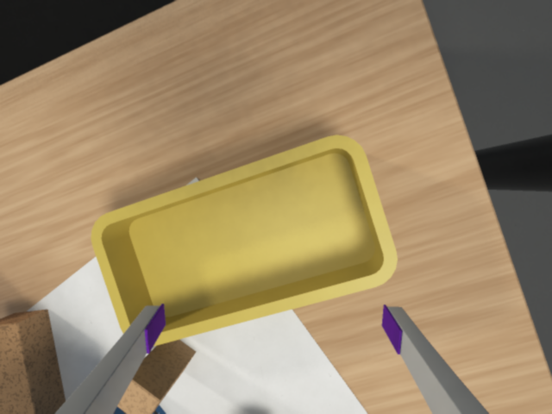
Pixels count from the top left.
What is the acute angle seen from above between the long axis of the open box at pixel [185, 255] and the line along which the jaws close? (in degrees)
18°
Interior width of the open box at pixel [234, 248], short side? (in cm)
8.8 cm
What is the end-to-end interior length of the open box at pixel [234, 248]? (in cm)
19.1 cm
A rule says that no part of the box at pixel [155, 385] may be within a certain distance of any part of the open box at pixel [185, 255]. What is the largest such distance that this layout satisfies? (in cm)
0.9 cm
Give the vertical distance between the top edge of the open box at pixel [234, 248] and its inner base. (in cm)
3.5 cm
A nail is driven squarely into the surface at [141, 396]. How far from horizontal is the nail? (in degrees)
90°
